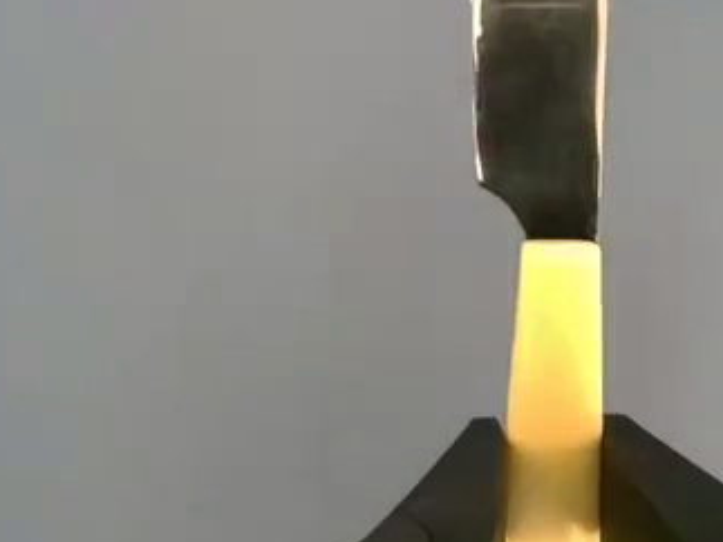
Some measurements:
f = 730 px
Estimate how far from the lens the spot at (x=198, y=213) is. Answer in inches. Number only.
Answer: 6.1
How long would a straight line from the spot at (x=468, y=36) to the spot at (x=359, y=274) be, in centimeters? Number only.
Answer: 5.5
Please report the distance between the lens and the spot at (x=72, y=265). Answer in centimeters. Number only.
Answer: 15.5
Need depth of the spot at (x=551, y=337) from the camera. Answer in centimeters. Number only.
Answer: 9.2
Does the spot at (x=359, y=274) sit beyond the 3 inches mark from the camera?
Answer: Yes
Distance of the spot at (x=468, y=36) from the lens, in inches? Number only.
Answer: 6.1
